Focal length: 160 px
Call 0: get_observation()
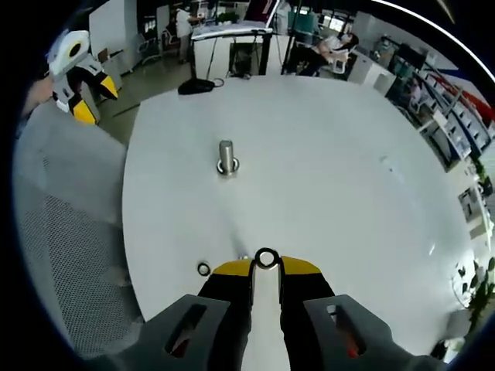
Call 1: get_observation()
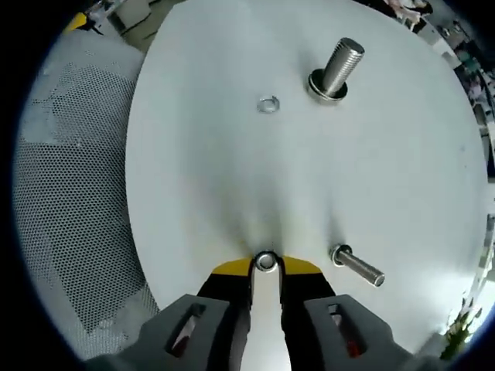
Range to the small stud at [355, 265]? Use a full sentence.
Looking through the camera, the small stud at [355, 265] is about 88 millimeters away.
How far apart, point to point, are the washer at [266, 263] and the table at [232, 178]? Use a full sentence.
Between the washer at [266, 263] and the table at [232, 178], the distance is 74 millimeters.
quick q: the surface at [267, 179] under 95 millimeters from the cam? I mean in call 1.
nope
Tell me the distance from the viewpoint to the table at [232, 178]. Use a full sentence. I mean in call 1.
The z-distance from the camera to the table at [232, 178] is 128 millimeters.
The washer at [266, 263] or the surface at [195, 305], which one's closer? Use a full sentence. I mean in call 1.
Of the surface at [195, 305] and the washer at [266, 263], the camera is closer to the surface at [195, 305].
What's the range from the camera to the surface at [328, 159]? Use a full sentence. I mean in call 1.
The distance between the lens and the surface at [328, 159] is 129 millimeters.
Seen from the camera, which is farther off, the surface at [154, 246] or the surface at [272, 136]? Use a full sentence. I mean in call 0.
Between the surface at [272, 136] and the surface at [154, 246], the one that lies farther from the camera is the surface at [272, 136].
